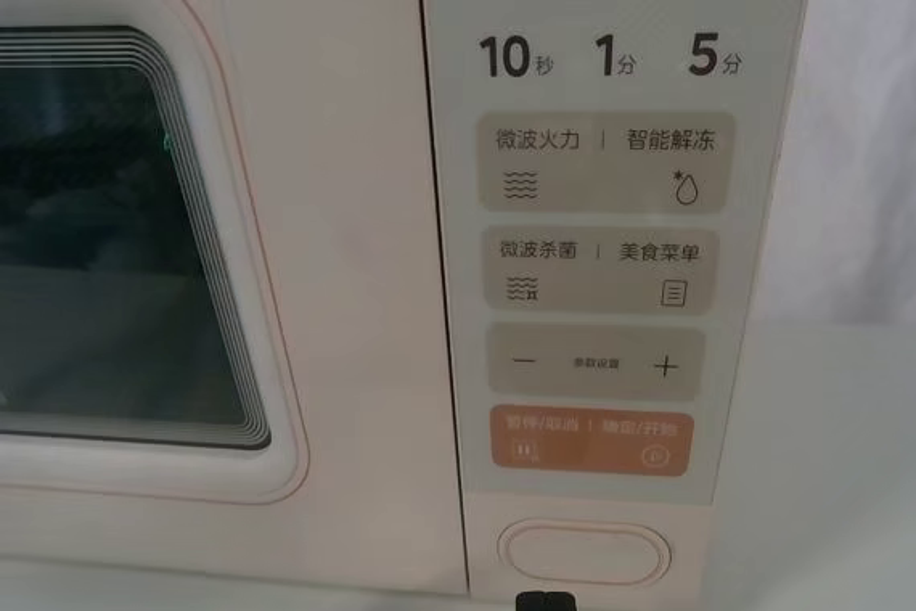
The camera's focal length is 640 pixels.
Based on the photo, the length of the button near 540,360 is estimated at 5.8 cm.
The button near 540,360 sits 17.4 cm from the camera.
